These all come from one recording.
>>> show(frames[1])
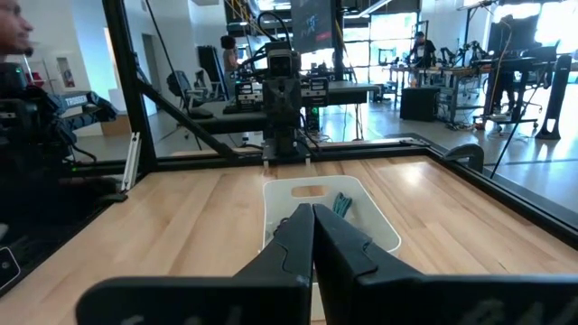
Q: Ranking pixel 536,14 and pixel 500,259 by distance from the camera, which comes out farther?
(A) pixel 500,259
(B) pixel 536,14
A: B
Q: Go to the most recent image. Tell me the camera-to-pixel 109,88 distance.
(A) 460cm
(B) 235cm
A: A
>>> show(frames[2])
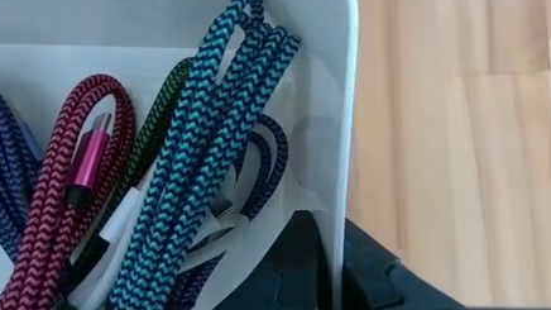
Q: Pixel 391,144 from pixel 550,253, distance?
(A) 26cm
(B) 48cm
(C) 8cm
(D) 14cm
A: C
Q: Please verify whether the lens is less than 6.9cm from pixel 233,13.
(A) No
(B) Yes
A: A
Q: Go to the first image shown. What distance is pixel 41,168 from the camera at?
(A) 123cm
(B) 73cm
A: B
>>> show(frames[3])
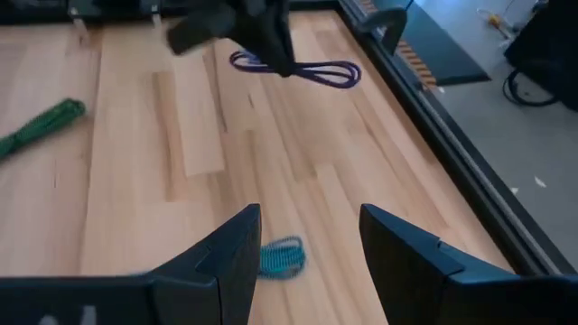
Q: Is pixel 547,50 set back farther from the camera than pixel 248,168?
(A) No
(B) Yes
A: B
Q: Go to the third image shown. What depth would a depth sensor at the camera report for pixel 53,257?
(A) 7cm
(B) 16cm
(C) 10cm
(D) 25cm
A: D
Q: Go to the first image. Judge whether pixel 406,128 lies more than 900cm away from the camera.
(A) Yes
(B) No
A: B
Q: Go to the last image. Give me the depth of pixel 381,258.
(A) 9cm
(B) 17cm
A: A
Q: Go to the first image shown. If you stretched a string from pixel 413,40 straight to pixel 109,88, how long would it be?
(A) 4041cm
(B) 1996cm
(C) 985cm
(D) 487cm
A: D
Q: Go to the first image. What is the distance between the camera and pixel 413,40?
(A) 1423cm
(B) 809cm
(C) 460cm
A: C
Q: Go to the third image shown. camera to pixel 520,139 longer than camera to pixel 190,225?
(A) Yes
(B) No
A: A
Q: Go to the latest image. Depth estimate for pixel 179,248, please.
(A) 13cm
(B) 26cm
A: B
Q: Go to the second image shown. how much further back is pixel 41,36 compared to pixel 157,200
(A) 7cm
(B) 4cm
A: B
